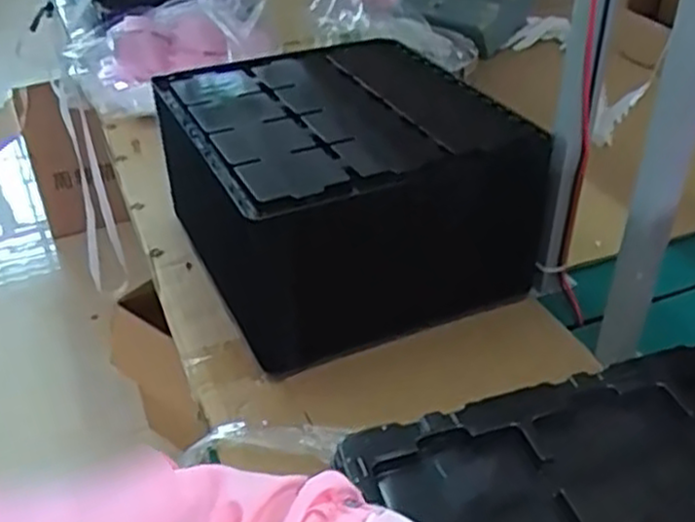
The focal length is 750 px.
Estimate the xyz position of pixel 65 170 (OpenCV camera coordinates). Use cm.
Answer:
(-77.9, -24.9, 207.6)

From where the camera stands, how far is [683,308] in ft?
2.909

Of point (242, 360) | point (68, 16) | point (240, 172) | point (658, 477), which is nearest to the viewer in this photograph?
point (658, 477)

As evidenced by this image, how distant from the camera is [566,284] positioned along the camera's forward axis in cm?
90.4

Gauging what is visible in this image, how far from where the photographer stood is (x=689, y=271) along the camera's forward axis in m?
0.973

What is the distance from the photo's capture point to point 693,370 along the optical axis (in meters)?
0.494

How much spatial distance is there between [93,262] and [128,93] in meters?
0.990

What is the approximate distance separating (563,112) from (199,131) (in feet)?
1.299

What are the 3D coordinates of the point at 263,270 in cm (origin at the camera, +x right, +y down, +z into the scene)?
(-8.1, 0.9, 72.3)

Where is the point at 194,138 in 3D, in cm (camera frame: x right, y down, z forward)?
(-16.8, -13.4, 82.3)

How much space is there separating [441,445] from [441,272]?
370 millimetres

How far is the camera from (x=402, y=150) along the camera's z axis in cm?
77.4

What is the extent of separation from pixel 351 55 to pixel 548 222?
1.187ft

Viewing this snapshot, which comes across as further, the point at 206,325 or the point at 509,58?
the point at 509,58

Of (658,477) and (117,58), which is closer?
(658,477)

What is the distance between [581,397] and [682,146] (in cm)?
29.4

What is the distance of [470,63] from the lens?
1.416 m

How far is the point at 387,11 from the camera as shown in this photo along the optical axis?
1.433 meters

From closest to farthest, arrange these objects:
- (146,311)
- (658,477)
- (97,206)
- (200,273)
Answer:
(658,477) → (200,273) → (146,311) → (97,206)

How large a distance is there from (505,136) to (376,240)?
200 mm

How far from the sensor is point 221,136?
802 millimetres

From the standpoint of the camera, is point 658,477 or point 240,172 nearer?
point 658,477

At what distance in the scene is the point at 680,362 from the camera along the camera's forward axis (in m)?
0.500
